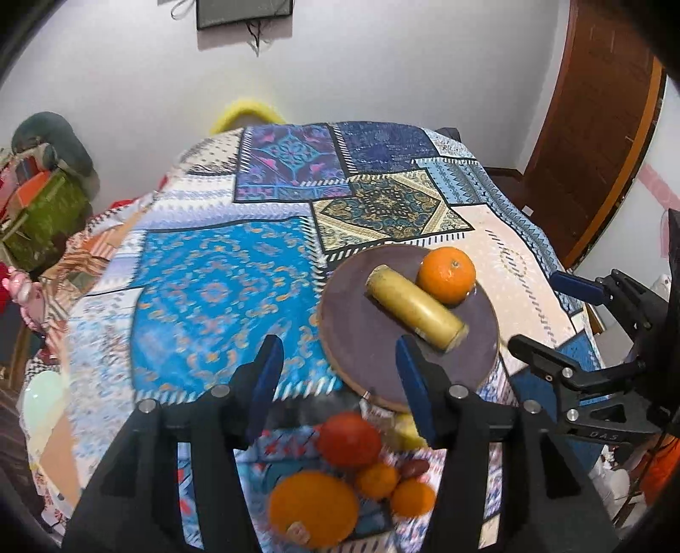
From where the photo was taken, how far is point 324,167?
1.537ft

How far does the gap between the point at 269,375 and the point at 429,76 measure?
1.549 metres

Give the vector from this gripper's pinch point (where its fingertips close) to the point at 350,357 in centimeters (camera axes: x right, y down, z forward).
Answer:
(0.9, 4.0, 9.8)

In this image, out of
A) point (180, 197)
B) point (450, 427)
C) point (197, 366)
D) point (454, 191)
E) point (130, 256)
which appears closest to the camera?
point (450, 427)

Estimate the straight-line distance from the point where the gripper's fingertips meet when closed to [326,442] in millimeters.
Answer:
97

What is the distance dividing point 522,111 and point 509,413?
219.4 cm

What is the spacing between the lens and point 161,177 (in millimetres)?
1050

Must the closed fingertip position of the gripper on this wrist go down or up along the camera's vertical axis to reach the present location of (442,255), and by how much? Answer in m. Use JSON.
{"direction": "up", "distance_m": 0.055}

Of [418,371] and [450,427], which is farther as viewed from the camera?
[418,371]

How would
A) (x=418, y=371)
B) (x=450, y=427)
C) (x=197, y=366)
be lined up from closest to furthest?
(x=450, y=427) < (x=418, y=371) < (x=197, y=366)

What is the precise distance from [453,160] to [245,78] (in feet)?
3.210

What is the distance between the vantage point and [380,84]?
1051 mm

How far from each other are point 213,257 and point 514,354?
1.094ft

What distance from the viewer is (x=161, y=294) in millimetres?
238

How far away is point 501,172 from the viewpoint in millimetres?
1755

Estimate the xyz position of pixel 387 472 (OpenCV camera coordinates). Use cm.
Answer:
(3.6, 15.3, 15.7)

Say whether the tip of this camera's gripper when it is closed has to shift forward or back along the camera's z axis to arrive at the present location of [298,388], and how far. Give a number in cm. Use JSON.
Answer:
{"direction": "forward", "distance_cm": 8.4}

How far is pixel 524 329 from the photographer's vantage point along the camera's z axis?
267 mm

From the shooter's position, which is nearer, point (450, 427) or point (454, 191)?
point (450, 427)

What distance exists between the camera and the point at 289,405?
20.6cm

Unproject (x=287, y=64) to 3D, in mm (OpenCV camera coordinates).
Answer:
(-238, -935, 867)

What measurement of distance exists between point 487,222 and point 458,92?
4.312 feet

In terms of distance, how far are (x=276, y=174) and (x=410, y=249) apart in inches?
10.60

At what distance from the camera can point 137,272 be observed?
0.901ft

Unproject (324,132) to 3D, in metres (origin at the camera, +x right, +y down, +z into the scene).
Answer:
(-0.036, -0.317, 0.524)

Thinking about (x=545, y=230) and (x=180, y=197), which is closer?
(x=180, y=197)

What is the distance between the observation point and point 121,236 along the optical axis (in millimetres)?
489
